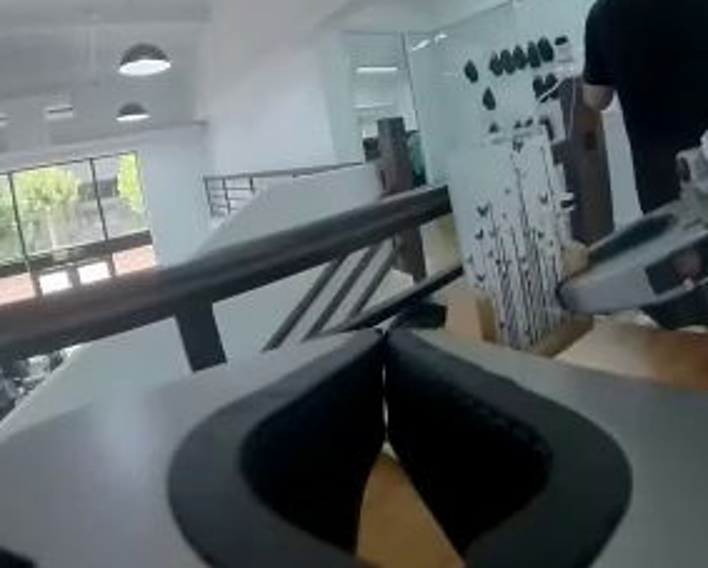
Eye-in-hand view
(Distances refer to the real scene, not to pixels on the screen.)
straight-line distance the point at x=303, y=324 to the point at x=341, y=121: 2.00 m.
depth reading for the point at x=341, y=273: 2.46 m.
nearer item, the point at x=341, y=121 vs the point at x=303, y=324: The point at x=303, y=324.
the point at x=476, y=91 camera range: 3.65 m.
